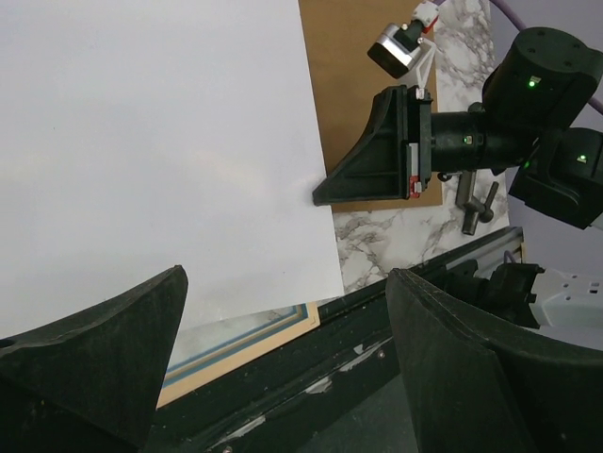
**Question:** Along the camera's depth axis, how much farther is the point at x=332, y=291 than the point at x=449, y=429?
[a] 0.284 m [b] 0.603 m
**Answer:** [a] 0.284 m

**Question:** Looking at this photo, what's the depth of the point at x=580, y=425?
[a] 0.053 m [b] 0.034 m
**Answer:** [a] 0.053 m

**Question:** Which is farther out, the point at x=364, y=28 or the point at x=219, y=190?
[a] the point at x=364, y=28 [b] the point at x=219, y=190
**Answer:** [a] the point at x=364, y=28

